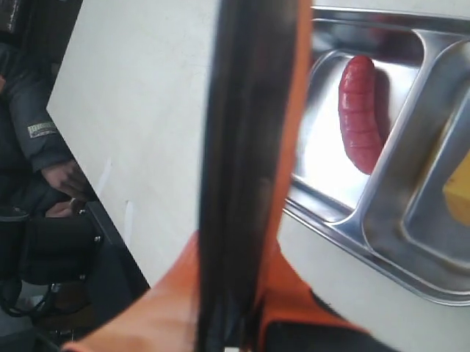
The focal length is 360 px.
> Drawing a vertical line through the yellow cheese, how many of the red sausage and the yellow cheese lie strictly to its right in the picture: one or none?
None.
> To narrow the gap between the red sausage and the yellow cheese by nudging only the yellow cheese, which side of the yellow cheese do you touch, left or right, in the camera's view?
Right.
